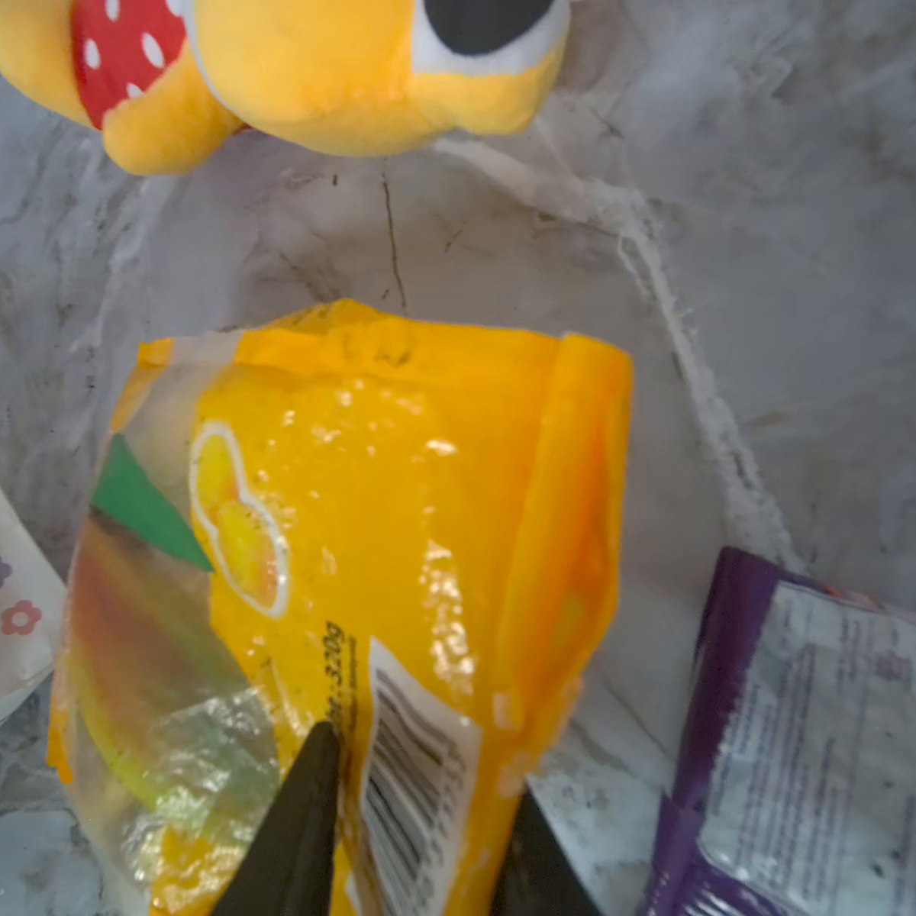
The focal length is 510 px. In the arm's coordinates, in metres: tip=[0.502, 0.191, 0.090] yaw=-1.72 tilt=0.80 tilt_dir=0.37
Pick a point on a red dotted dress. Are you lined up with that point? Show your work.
Red dotted dress: at (125, 49)
Spot straight below the gripper: (398, 747)
Error right in the image ≈ -0.103 m
Error up in the image ≈ 0.195 m
Image right, in the arm's axes = (cos(yaw), sin(yaw)) = (cos(-1.72), sin(-1.72)) = (-0.149, -0.989)
Image up, in the arm's axes = (-sin(yaw), cos(yaw)) = (0.989, -0.149)
Move = error right * image right + error up * image up = -0.103 * (-0.149, -0.989) + 0.195 * (0.989, -0.149) = (0.208, 0.073) m
Goal = tip + move = (0.502, 0.191) + (0.208, 0.073) = (0.710, 0.264) m
Distance to move = sqrt(0.208^2 + 0.073^2) = 0.220 m
Lined up (within 0.02 m)? 0.220 >= 0.02, so no
